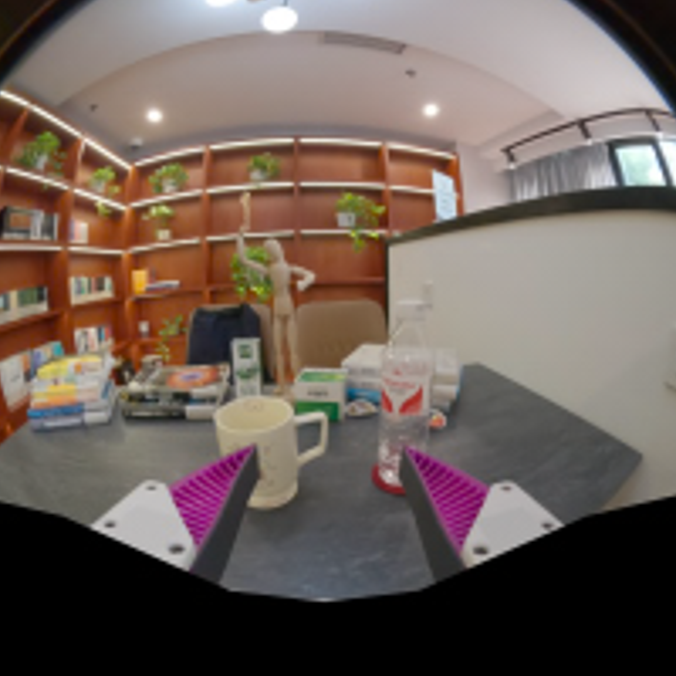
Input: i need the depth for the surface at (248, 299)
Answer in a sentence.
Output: From where the picture was taken, the surface at (248, 299) is about 240.8 centimeters away.
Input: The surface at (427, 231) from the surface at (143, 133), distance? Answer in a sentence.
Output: In the real scene, the surface at (427, 231) and the surface at (143, 133) are separated by 251.3 centimeters, point to point.
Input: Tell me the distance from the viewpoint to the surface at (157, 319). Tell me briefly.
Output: The surface at (157, 319) sits 247.0 centimeters from the camera.
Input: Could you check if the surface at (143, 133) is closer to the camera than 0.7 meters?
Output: no
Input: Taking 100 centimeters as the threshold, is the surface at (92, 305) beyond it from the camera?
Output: yes
